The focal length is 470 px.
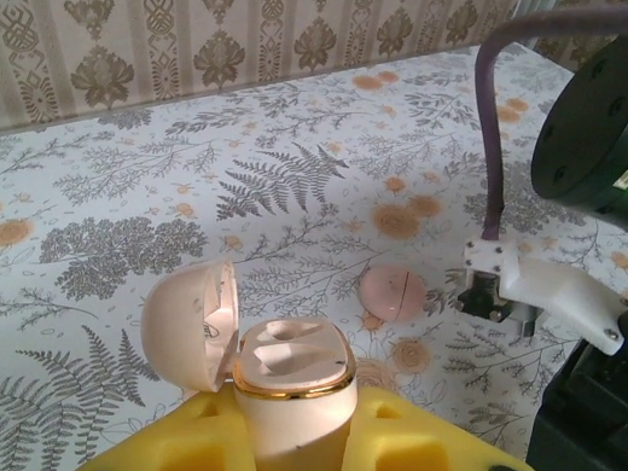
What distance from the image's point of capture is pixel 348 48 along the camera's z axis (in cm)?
68.6

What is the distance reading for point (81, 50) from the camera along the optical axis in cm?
49.0

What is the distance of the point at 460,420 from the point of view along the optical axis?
315 mm

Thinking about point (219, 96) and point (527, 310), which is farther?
point (219, 96)

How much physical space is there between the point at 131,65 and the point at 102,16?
0.202 ft

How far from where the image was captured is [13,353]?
11.88 inches

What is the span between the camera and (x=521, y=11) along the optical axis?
0.825 metres

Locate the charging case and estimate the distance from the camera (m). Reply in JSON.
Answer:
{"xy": [292, 376], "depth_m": 0.077}

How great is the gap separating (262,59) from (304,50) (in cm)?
6.5

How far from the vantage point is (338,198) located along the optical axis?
45.9 cm

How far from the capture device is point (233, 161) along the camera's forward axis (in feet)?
1.572

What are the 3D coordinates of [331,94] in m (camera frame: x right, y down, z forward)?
(0.021, -0.178, 0.601)

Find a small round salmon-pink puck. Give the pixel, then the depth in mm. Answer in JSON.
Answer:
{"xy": [393, 292], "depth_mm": 357}

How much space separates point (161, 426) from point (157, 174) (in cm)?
40.9

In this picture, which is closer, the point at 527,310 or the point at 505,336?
the point at 527,310

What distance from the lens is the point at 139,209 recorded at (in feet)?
1.354

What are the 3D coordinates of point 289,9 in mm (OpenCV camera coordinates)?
(-32, -285, 593)

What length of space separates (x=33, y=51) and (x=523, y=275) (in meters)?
0.499

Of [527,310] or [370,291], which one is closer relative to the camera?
[527,310]
